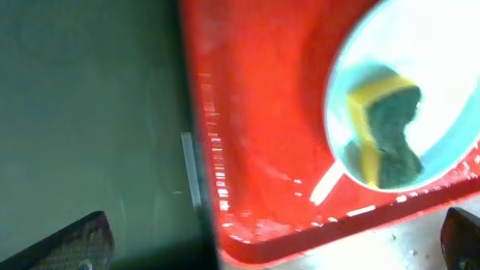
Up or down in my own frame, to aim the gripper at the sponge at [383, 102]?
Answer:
Go down.
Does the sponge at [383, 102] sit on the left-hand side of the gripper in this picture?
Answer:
no
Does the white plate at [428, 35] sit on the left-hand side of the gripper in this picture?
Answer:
no
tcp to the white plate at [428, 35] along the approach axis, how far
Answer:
Roughly 21.5 cm.
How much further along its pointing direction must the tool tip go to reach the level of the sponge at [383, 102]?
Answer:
Around 16.9 cm forward.
